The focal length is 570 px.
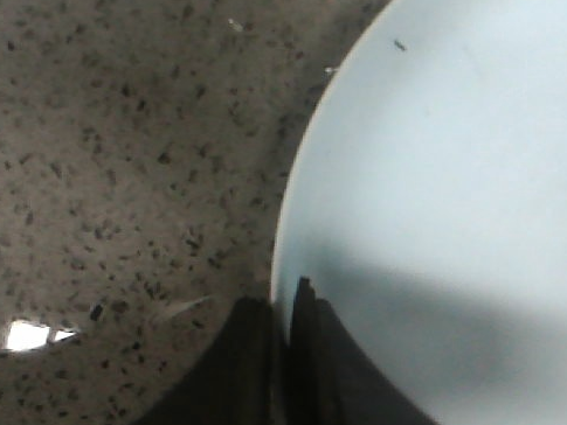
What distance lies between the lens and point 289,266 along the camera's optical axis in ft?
0.45

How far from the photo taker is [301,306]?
0.12 m

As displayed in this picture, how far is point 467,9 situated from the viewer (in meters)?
0.14

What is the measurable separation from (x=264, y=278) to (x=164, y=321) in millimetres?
25

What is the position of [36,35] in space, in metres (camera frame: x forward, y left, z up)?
(0.133, 0.057, 0.041)

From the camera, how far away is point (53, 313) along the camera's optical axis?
5.13 inches

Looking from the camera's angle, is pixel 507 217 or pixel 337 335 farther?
pixel 507 217

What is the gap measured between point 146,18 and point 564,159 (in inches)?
4.34

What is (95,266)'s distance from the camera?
132 millimetres

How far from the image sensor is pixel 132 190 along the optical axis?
13.4cm

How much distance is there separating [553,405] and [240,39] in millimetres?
119

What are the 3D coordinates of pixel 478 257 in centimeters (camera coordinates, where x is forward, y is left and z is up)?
(14.5, -4.9, -1.1)

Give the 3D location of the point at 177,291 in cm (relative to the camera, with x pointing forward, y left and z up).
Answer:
(13.4, 2.5, -1.8)

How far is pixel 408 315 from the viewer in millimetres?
143

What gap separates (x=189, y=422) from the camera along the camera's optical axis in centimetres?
7.4

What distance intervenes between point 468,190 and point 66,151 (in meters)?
0.10

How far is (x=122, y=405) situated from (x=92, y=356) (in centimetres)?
1.3

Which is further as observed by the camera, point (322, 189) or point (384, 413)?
point (322, 189)

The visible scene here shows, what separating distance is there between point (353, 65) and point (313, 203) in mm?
34

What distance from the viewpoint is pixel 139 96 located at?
13.5 cm

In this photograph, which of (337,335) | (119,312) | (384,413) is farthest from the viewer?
(119,312)

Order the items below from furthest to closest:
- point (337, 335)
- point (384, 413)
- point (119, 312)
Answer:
1. point (119, 312)
2. point (337, 335)
3. point (384, 413)
